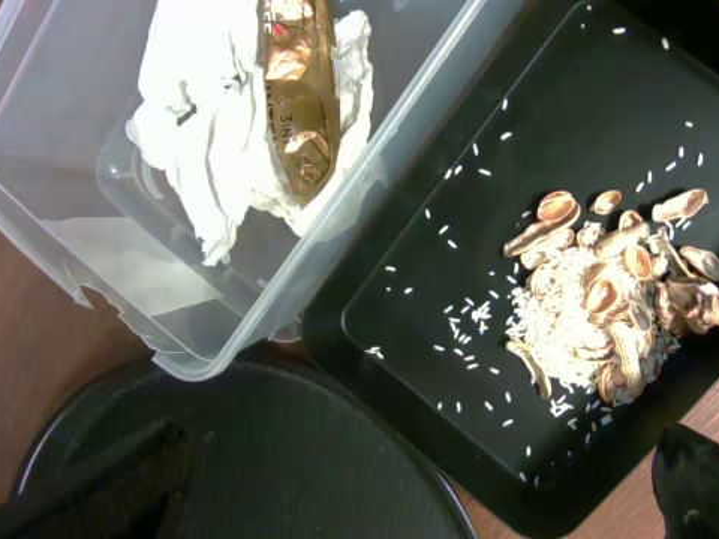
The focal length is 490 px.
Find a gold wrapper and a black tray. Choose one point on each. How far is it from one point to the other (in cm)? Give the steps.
Gold wrapper: pixel (298, 21), depth: about 27.3 cm
Black tray: pixel (605, 92), depth: about 27.1 cm
Offset across the image: about 17.7 cm
Depth offset = 27.3 - 27.1 = 0.2 cm
Total distance = sqrt(offset across the image^2 + depth offset^2) = sqrt(17.7^2 + 0.2^2) = 17.7 cm
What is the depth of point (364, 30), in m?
0.287
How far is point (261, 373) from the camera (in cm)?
32.2
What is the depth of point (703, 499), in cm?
7.9
